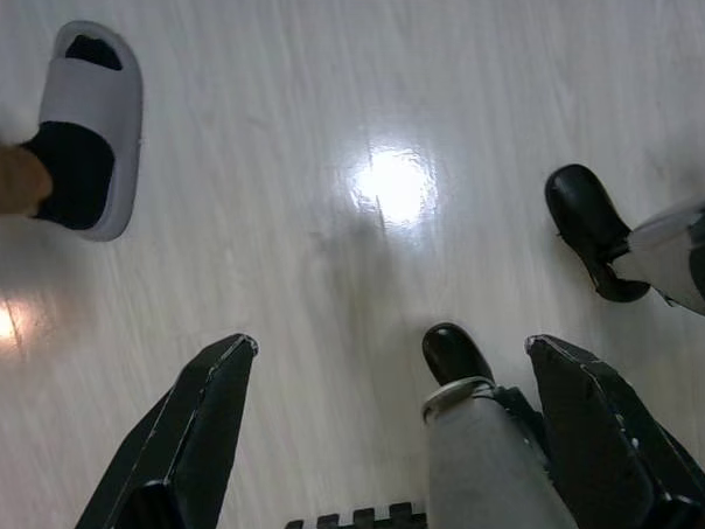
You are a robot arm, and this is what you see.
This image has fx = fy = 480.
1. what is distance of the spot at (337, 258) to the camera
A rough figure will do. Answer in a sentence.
I'd estimate 24 in.
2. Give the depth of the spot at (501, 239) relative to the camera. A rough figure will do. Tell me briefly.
Close to 23 in.
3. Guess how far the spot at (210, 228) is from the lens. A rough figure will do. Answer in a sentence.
I'd say 24 in.
